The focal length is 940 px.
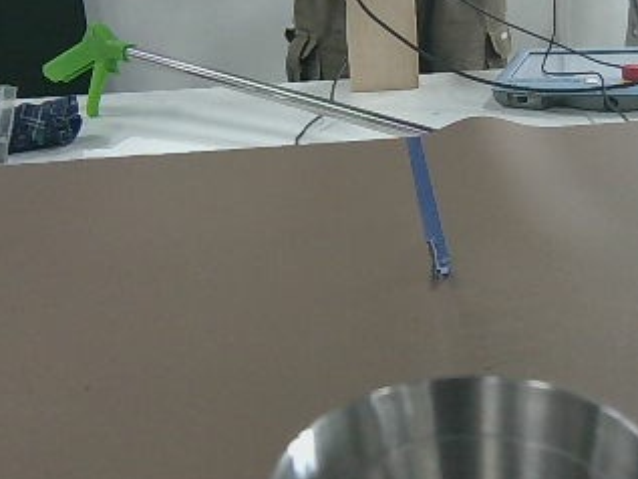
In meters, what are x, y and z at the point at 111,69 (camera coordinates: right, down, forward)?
(-0.260, -0.216, 1.219)

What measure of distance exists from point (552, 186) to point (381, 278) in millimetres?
153

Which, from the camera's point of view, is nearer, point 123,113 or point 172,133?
point 172,133

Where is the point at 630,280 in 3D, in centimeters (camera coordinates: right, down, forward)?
(14.2, 1.9, 41.7)

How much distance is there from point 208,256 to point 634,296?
0.217 m

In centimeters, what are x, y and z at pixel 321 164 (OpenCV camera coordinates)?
(0.1, -5.0, 62.8)

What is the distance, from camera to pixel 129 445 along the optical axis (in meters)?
0.343

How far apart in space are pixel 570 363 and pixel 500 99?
813 millimetres

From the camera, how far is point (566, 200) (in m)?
0.520

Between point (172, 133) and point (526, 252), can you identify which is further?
point (172, 133)

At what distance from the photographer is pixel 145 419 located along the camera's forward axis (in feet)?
1.172

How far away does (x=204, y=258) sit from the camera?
494 millimetres

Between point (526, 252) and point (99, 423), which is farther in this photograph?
point (526, 252)

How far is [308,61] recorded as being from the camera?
167.9cm

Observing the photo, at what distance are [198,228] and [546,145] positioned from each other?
24.3 cm

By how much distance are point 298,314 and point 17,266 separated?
16.9 cm

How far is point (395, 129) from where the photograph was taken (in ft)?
3.107

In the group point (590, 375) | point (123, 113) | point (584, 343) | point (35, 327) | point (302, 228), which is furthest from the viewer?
point (123, 113)

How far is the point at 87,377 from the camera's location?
391mm

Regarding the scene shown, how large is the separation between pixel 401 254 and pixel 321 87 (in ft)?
2.852

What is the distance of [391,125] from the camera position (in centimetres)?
95.2

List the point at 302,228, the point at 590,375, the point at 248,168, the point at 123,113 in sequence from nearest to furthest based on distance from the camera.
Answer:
the point at 590,375 → the point at 302,228 → the point at 248,168 → the point at 123,113

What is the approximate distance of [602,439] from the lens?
0.121 m
